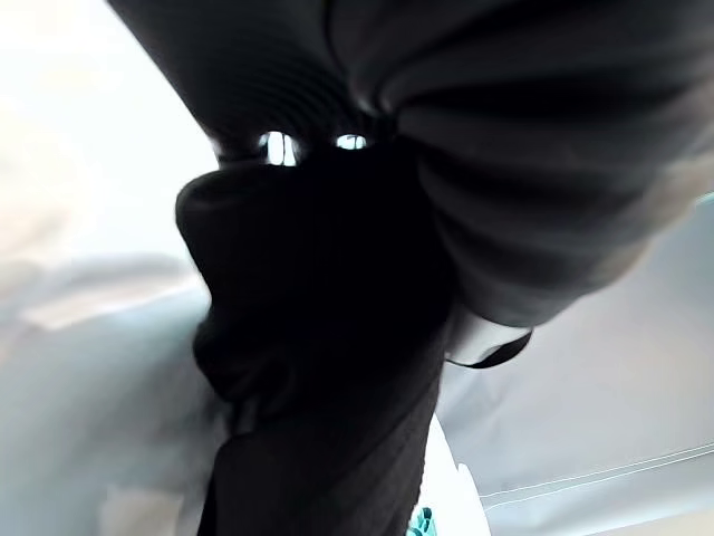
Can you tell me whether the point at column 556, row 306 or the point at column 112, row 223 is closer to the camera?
The point at column 556, row 306, it seems.
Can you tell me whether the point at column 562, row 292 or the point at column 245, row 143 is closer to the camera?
The point at column 562, row 292, it seems.
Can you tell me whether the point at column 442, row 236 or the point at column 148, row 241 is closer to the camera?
The point at column 442, row 236, it seems.
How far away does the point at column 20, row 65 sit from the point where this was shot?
That's 0.105m.
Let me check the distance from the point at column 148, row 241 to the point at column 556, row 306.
Just about 0.128m.
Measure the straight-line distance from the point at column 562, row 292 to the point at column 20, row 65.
Best guess: 0.170m.
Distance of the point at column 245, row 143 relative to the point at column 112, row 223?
That's roughly 0.061m.
